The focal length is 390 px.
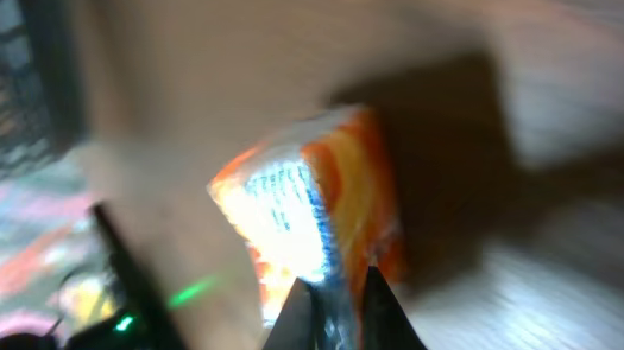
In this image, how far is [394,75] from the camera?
10.0cm

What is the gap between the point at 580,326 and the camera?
0.08m

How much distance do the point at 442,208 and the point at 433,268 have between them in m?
0.02

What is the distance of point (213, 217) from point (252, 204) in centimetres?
15.4

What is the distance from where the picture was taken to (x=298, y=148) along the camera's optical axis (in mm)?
82

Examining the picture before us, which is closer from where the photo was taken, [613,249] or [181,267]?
[613,249]

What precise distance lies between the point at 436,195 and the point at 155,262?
1.187 feet

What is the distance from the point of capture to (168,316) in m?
0.42

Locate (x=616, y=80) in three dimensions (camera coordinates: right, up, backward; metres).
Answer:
(0.053, 0.016, -0.064)

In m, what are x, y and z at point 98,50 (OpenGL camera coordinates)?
(-0.178, 0.104, -0.323)

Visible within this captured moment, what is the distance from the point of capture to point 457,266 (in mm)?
103

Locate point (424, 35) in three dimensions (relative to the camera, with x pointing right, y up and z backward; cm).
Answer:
(2.7, 3.3, -8.9)

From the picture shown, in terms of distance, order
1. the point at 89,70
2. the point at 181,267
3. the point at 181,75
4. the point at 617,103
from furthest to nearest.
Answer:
1. the point at 89,70
2. the point at 181,267
3. the point at 181,75
4. the point at 617,103

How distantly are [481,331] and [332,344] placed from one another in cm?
4.7

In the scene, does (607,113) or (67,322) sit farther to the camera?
(67,322)

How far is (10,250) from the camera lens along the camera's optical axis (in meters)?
0.93

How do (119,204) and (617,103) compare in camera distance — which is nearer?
(617,103)

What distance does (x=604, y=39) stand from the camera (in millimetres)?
63

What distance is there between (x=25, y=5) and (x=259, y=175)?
0.40m

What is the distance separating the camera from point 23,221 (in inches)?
35.51

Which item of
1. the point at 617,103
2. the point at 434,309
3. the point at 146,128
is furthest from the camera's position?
the point at 146,128

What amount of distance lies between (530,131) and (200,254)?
0.783 feet

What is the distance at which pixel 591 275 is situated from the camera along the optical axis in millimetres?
77
